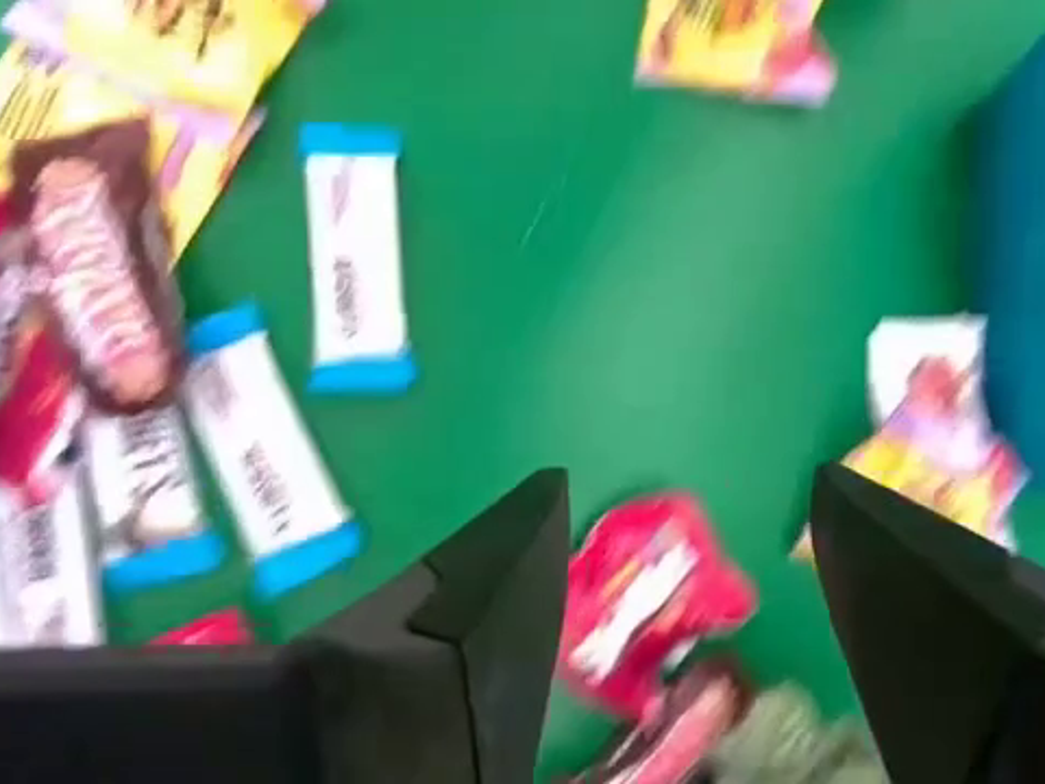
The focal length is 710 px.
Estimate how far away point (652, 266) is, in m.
0.28
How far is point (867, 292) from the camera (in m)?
0.30
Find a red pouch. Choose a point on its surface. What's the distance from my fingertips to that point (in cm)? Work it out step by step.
Where the fingertips would meet: at (685, 512), depth ≈ 10.9 cm
Red pouch: at (660, 595), depth ≈ 25.4 cm
Ahead = object depth − fingertip depth = 25.4 − 10.9 = 14.5 cm
Right of the fingertips ≈ 0.5 cm
Down from the fingertips ≈ 5.5 cm
Straight-line distance = √(ahead² + right² + down²) = √(14.5² + 0.5² + 5.5²) = 15.5 cm
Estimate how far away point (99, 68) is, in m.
0.23
